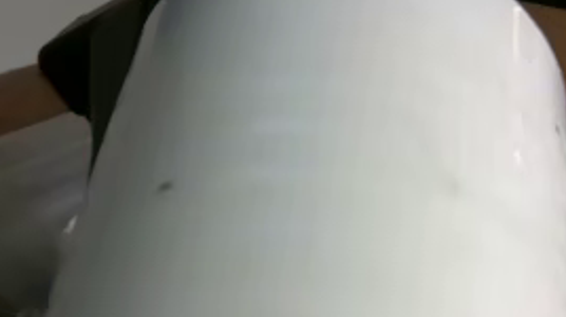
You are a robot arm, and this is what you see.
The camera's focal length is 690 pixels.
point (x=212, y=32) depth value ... 3.4 inches
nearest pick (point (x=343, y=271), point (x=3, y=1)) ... Point (x=343, y=271)
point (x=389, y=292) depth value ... 2.5 inches
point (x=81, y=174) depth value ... 26.6 inches
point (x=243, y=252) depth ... 2.5 inches
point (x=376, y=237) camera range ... 2.6 inches
